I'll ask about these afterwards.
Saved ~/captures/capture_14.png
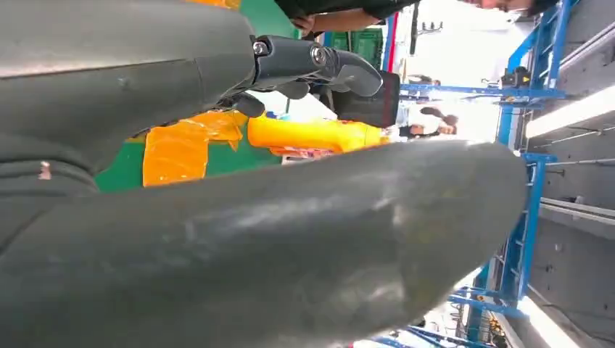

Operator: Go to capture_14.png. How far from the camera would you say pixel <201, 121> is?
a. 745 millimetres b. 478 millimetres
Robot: b.
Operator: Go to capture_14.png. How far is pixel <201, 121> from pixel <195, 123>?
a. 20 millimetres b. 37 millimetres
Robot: a.
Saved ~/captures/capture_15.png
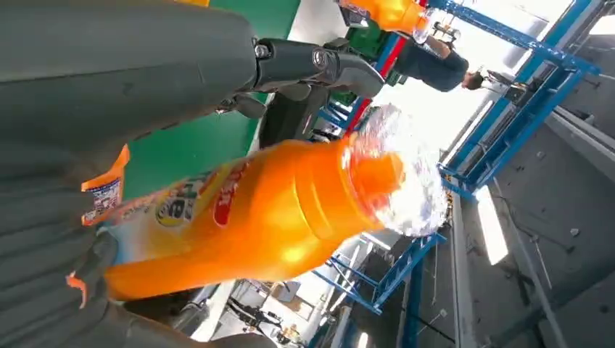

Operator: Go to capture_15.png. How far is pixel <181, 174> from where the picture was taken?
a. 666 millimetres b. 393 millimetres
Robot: a.
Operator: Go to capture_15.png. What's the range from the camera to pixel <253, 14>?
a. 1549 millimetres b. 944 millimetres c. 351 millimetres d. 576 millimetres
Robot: d.
